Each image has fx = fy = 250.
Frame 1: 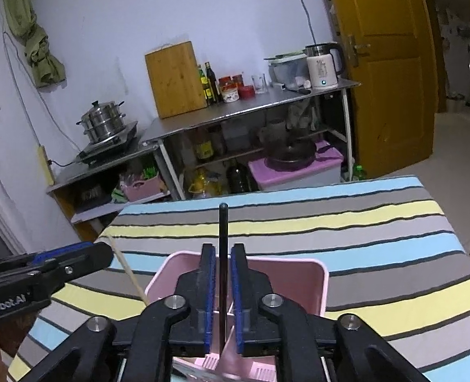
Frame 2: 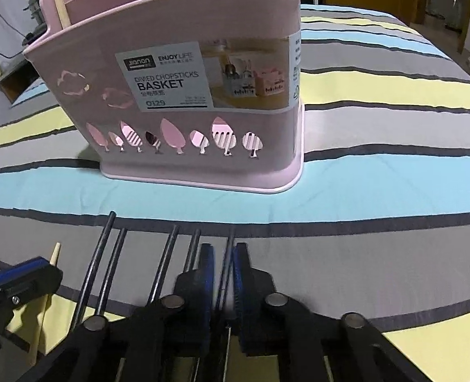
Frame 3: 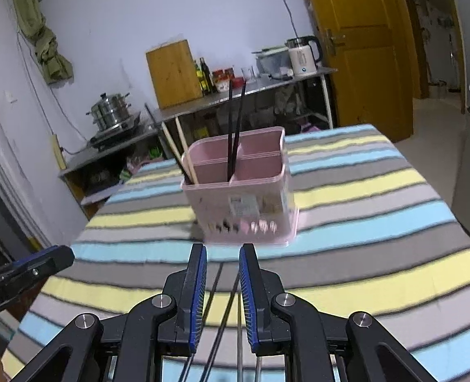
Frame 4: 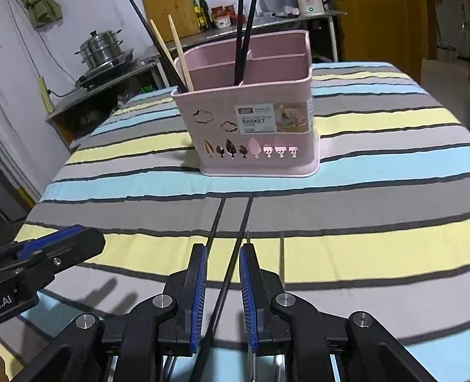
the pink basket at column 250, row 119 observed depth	24.2 cm
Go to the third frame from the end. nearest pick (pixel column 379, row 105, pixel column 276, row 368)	pixel column 276, row 368
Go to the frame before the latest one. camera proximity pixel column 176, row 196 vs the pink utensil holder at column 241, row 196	the pink utensil holder at column 241, row 196
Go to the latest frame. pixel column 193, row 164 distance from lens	33.4 cm
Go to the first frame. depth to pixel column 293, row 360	5.7 cm
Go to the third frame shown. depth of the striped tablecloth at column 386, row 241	28.7 cm
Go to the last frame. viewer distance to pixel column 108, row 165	39.3 cm
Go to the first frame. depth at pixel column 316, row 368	5.4 cm
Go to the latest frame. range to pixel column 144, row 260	23.9 cm
